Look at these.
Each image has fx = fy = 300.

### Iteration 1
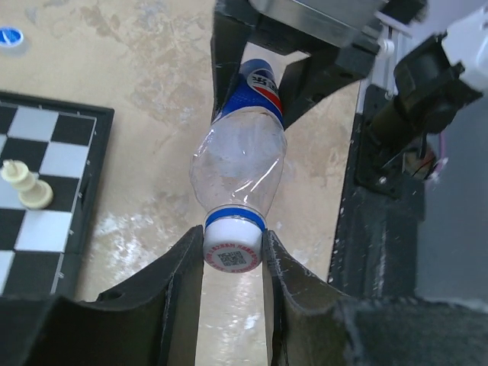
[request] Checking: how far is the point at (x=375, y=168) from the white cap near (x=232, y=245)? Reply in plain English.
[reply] Best guess: 13.2 inches.
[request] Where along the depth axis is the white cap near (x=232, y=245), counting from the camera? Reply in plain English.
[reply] 5.1 inches.
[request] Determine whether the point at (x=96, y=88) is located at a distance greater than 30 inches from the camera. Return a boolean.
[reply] False
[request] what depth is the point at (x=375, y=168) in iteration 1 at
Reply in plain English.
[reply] The point at (x=375, y=168) in iteration 1 sits about 16.1 inches away.
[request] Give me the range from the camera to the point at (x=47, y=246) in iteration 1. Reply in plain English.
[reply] 10.0 inches.

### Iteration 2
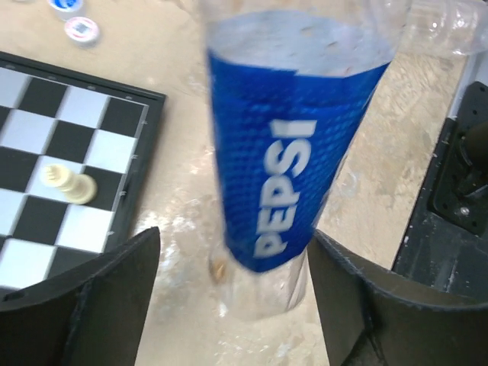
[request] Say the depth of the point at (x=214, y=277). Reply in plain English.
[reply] Around 11.0 inches.
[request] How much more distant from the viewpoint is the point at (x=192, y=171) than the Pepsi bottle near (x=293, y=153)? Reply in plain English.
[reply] 8.5 inches.
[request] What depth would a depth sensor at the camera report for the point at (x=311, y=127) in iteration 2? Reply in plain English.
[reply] Approximately 3.1 inches.
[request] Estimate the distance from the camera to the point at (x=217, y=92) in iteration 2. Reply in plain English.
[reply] About 3.2 inches from the camera.

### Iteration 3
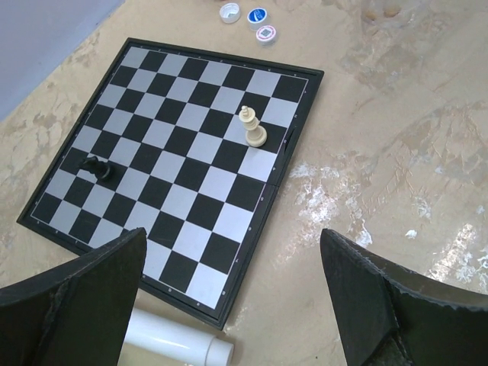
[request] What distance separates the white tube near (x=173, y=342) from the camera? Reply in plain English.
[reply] Roughly 11.3 inches from the viewpoint.
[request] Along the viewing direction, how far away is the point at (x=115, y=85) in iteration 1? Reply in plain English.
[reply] Estimated at 14.2 inches.
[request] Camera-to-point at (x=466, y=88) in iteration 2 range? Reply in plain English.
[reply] It's roughly 15.3 inches from the lens.

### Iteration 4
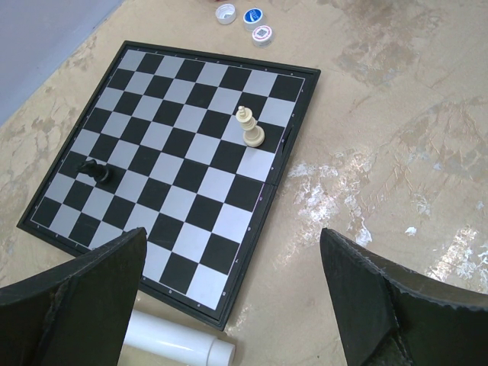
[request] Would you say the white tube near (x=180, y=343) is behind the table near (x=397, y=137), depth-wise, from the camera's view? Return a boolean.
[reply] False
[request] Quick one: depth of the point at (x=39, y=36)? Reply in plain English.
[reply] 19.6 inches from the camera.
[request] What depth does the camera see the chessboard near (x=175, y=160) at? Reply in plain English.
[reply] 14.4 inches from the camera.
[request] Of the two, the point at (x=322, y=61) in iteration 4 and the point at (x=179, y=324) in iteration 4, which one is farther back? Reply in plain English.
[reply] That would be the point at (x=322, y=61) in iteration 4.
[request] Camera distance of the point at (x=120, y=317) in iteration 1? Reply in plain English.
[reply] The camera is 1.7 inches from the point at (x=120, y=317) in iteration 1.

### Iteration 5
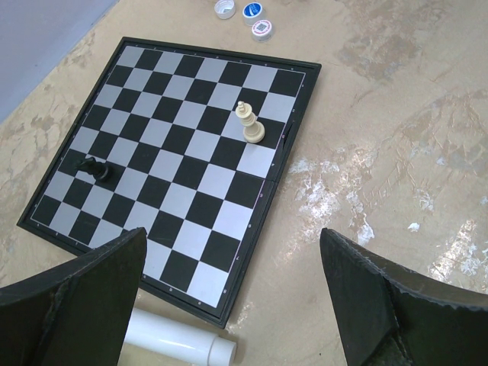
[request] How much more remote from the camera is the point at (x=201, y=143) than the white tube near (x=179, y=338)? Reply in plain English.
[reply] My estimate is 2.9 inches.
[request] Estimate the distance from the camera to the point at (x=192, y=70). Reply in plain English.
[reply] It's roughly 15.9 inches from the lens.
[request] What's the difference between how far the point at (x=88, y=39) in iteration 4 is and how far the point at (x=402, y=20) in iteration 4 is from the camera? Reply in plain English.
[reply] Estimated 5.4 inches.
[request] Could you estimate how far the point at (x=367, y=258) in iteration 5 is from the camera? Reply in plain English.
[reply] Depth: 4.0 inches.
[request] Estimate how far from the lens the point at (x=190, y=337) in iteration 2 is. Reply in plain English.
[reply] Close to 10.3 inches.
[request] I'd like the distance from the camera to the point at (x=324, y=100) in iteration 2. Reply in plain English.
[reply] About 3.0 inches.
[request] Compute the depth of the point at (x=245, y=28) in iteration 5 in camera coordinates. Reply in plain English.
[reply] 17.0 inches or so.
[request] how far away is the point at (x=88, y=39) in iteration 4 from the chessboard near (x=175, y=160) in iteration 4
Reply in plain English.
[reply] I'd say 13.2 inches.
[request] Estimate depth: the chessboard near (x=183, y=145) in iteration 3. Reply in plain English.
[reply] That's 14.6 inches.
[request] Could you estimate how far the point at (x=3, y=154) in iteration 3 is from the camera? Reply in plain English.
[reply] About 18.4 inches from the camera.
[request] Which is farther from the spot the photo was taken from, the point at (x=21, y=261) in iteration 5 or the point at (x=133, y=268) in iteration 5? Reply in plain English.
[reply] The point at (x=21, y=261) in iteration 5, it's more distant.
